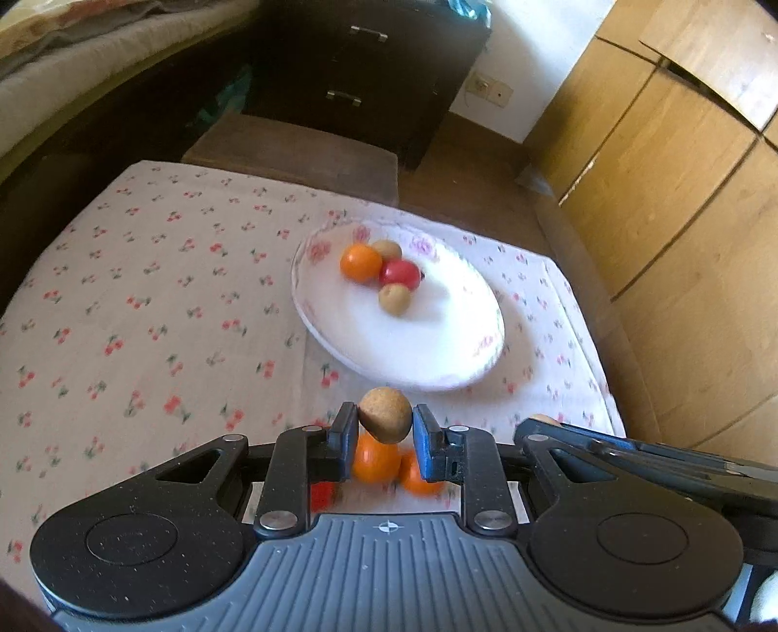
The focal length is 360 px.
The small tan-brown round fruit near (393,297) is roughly 1.0 in across.
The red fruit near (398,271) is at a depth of 12.1 in.
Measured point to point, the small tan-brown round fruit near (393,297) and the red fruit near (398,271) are 1.1 in apart.
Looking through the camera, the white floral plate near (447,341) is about 12.2 in away.
